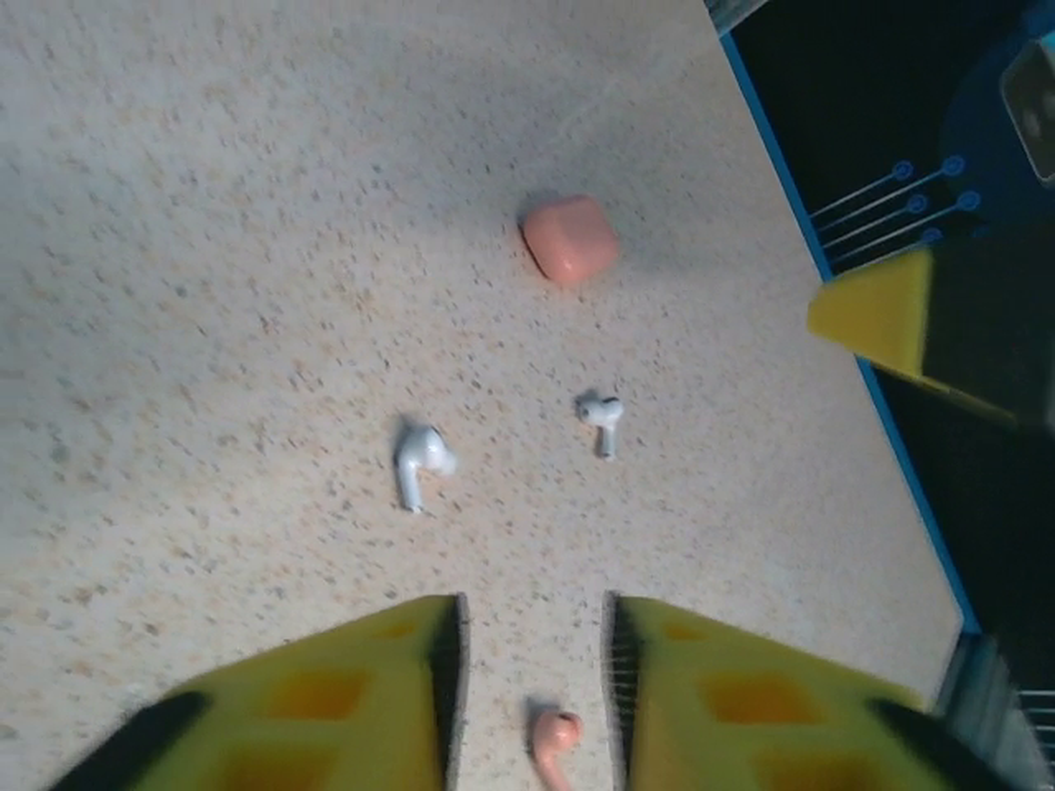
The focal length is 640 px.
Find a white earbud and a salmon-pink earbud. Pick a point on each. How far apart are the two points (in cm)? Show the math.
White earbud: at (422, 449), depth: about 24.1 cm
Salmon-pink earbud: at (557, 729), depth: about 24.1 cm
Offset in the image plane: about 11.8 cm
Depth offset = 24.1 - 24.1 = 0.0 cm
Straight-line distance = sqrt(offset in the image plane^2 + depth offset^2) = sqrt(11.8^2 + 0.0^2) = 11.8 cm
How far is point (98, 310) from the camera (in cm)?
19.1
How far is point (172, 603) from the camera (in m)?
0.181
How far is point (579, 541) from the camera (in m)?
0.298
